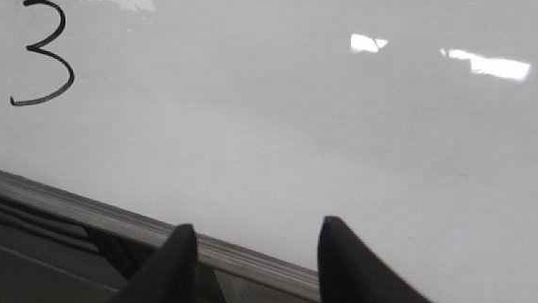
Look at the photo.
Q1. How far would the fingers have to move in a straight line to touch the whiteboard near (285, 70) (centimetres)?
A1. 16.4 cm

